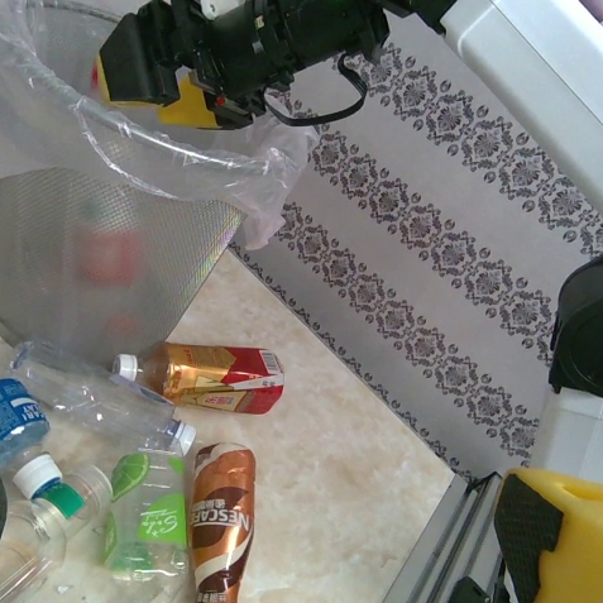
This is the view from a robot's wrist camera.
Horizontally in the image, which side of the brown Nescafe bottle near x=219, y=512 is the gripper on?
A: left
B: right
=> B
Hey, is the red-and-gold bottle near x=218, y=377 off to the left of your fingertips?
A: Yes
B: No
=> A
Which way, up or down in the image, would the green-labelled bottle near x=143, y=518 have to slide to end up at the bin near x=104, y=253?
A: up
B: down
=> A
Across the image, toward the bin near x=104, y=253, which way does the brown Nescafe bottle near x=219, y=512 need to go? Left or right?
A: right
B: left
=> B
Compared with the brown Nescafe bottle near x=219, y=512, is the bin near x=104, y=253 down or up in the picture?
A: down
B: up
=> B
Quick one: left or right to back the gripper off from the green-labelled bottle near x=143, y=518?
A: right
B: left
=> A
